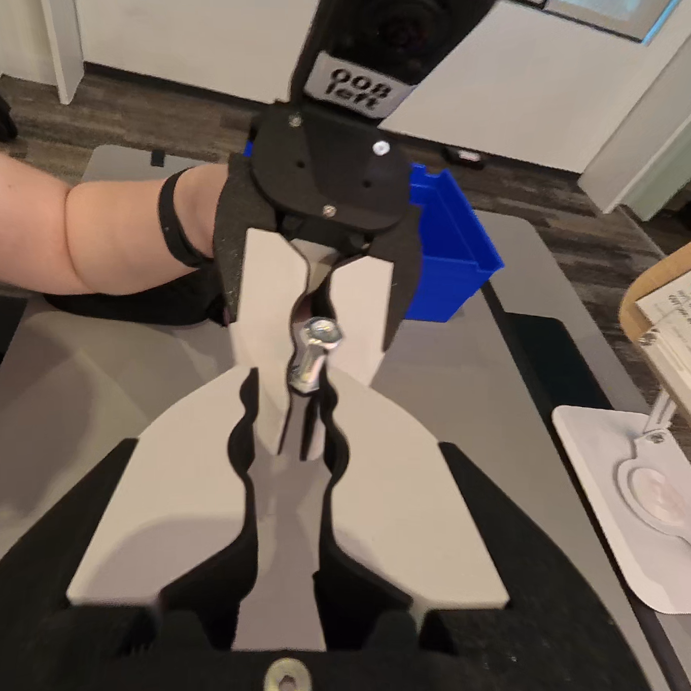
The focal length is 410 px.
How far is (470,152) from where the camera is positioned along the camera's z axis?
3.07m

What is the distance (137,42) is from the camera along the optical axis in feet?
7.65

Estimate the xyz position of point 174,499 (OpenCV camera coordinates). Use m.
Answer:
(-0.033, 0.030, 0.070)

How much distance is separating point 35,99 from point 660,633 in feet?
9.45

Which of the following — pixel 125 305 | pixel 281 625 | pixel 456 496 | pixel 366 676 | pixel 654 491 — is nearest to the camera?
pixel 366 676

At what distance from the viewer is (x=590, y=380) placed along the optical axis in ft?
1.94

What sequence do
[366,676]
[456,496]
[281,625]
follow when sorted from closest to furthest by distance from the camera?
1. [366,676]
2. [456,496]
3. [281,625]

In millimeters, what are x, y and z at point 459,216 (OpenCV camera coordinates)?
(142, -159, 596)

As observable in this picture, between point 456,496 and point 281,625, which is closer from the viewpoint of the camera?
point 456,496

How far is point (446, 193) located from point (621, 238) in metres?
2.92

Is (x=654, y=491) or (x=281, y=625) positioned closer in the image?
(x=281, y=625)

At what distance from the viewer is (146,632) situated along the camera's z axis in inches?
2.06

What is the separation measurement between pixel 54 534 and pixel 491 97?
3.39 m

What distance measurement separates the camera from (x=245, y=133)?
2451 mm

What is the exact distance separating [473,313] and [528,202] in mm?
2694

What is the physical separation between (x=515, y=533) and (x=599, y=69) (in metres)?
3.62

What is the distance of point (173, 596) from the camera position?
0.05 meters

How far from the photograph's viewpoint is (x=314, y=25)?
160 millimetres

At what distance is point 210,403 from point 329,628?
0.888 ft

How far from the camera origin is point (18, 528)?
0.844ft

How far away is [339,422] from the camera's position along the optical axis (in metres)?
0.10

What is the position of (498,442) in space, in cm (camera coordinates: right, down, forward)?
(16.4, 11.3, 46.7)

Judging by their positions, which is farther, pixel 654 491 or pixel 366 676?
pixel 654 491
